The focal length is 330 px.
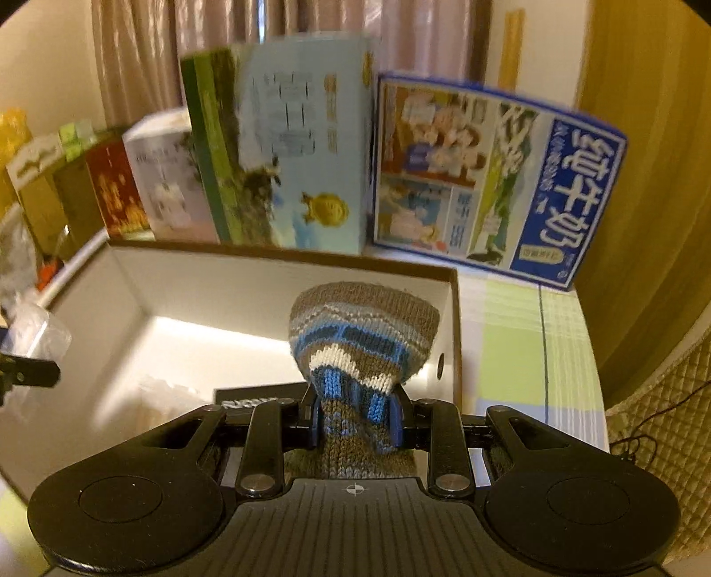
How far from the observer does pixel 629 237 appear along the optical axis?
396 mm

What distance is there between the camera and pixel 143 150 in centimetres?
34.4

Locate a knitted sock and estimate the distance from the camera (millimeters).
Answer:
[362,337], 134 millimeters

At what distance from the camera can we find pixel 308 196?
1.192ft

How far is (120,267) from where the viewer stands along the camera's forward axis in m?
0.295

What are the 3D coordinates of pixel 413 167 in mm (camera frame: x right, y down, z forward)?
(66, -157, 347)

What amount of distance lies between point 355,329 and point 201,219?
14.74 inches

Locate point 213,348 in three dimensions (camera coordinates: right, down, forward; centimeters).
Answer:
(-14.4, 4.2, 31.9)

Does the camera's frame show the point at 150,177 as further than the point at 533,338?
Yes

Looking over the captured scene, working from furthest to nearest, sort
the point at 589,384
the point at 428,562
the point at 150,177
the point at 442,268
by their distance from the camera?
the point at 150,177
the point at 589,384
the point at 442,268
the point at 428,562

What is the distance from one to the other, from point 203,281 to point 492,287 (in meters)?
0.327

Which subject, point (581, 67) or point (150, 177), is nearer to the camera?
point (581, 67)

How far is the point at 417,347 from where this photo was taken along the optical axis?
13.7 centimetres

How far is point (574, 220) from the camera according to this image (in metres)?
0.315

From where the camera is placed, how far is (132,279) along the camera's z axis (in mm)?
304

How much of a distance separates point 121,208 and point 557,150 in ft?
2.030

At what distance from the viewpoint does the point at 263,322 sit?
1.004 ft

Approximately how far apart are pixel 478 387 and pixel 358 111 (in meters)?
0.288
